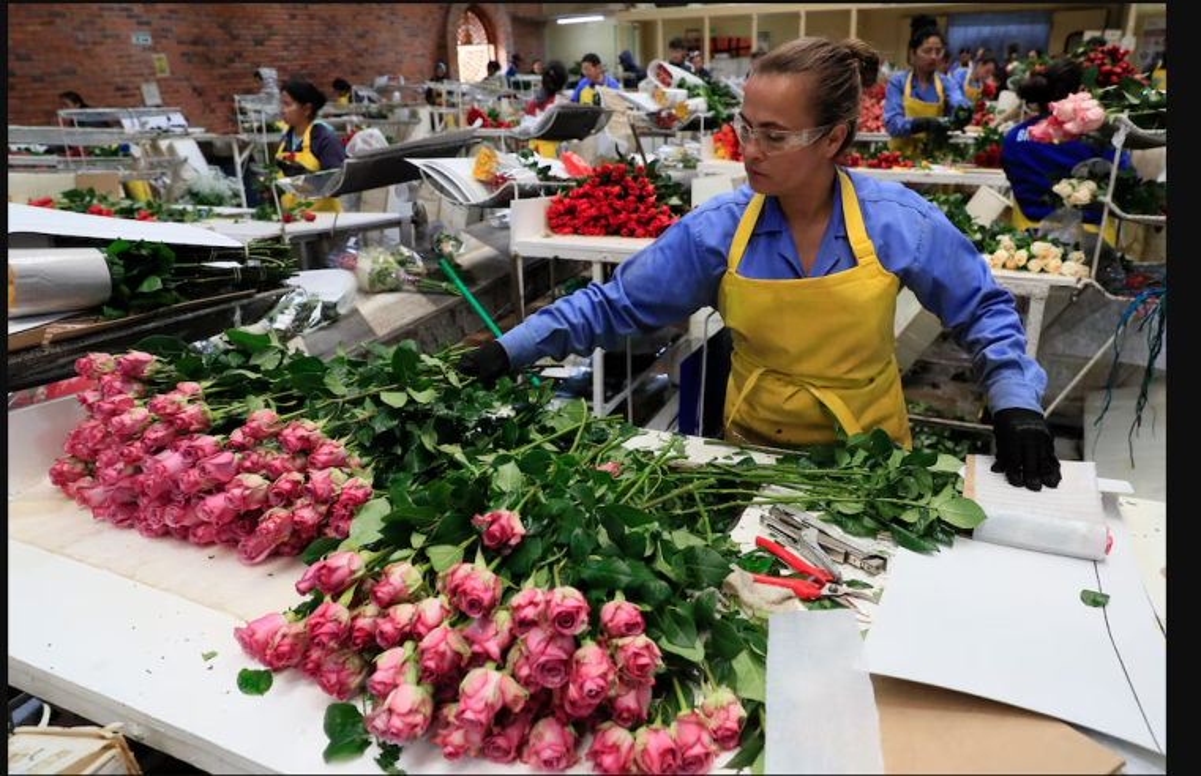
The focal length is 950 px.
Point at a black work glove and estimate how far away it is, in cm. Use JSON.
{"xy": [1025, 450], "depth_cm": 126.1}
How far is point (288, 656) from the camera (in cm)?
98.1
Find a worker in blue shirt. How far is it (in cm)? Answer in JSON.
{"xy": [808, 279], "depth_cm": 156.5}
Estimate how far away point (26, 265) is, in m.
1.458
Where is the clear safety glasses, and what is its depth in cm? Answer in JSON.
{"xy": [777, 138], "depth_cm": 149.3}
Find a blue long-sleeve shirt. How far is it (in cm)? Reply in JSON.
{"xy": [775, 257], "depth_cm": 161.9}
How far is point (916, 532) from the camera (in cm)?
117.2
